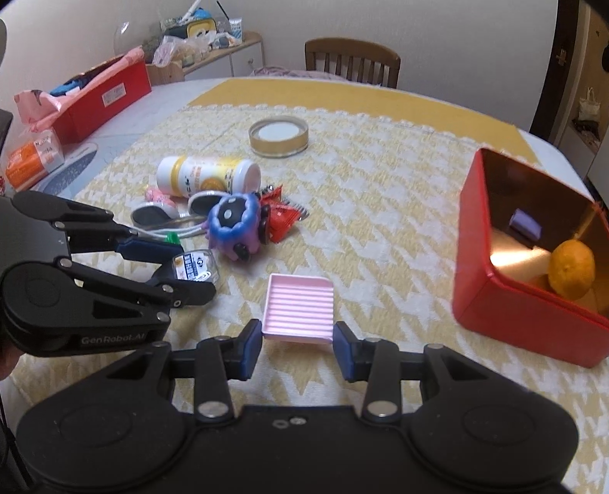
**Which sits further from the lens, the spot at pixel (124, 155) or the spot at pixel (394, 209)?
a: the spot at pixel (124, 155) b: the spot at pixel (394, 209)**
a

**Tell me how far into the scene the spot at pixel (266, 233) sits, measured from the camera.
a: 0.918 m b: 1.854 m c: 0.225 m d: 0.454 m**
c

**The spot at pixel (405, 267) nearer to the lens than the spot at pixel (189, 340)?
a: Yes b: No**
b

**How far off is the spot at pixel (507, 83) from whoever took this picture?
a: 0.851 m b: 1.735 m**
a

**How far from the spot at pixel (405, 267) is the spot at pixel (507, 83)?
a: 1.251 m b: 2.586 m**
a

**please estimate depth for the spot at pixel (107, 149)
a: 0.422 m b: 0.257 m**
a

